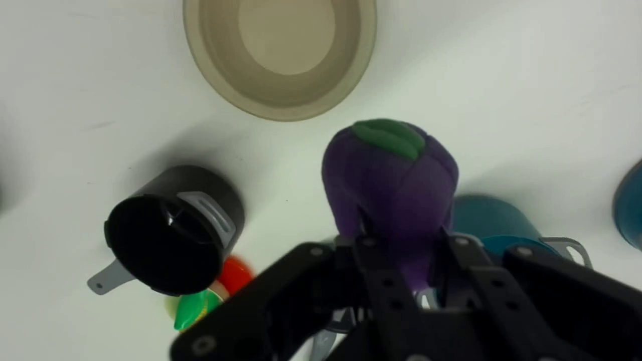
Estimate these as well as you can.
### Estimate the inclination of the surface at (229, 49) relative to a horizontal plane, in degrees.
About 54 deg.

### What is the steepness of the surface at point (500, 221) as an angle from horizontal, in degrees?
About 89 deg.

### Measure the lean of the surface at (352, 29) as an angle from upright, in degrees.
About 27 deg.

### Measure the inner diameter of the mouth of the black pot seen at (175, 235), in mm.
About 106 mm.

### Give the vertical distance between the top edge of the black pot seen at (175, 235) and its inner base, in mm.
About 75 mm.

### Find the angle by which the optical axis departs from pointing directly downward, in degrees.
About 26 deg.

